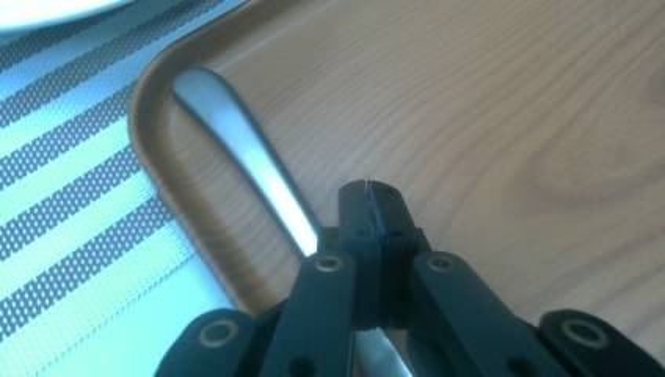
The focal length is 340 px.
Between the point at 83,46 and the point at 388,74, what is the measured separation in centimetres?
12.2

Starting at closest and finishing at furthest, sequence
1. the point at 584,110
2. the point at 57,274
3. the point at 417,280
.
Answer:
the point at 417,280 < the point at 57,274 < the point at 584,110

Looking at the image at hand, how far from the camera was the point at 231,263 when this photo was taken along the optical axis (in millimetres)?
107

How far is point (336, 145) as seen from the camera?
0.124 metres

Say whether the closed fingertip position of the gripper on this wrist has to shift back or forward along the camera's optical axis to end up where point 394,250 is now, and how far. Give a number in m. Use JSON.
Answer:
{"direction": "back", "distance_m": 0.036}

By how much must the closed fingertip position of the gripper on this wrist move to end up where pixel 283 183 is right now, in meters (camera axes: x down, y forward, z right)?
(-0.009, 0.002, -0.026)

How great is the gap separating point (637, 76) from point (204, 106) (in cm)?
17.1

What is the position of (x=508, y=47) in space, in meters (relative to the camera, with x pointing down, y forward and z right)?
(-0.058, 0.139, 0.072)

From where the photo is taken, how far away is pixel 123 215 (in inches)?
4.59

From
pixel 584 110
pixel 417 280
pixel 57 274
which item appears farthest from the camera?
pixel 584 110

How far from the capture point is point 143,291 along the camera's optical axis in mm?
110

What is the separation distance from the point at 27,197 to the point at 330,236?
0.111 meters

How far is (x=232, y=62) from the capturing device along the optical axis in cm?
13.2

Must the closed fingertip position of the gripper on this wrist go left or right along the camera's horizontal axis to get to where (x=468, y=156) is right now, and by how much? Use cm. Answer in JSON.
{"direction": "right", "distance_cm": 4.0}

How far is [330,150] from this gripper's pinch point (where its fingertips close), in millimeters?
26

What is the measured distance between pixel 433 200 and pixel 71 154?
13.1 cm

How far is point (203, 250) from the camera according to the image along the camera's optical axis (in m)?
0.102

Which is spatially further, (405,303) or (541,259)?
(541,259)

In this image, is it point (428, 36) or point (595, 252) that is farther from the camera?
point (428, 36)

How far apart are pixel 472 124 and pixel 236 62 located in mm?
94

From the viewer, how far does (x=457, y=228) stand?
0.383 feet

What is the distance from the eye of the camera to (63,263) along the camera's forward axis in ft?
0.366

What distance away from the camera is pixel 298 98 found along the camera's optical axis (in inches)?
5.06

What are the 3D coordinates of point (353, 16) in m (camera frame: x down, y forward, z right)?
(-0.071, 0.140, 0.009)

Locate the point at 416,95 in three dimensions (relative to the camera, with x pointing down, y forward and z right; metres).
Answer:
(-0.036, 0.131, 0.032)

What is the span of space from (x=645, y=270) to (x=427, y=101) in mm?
94
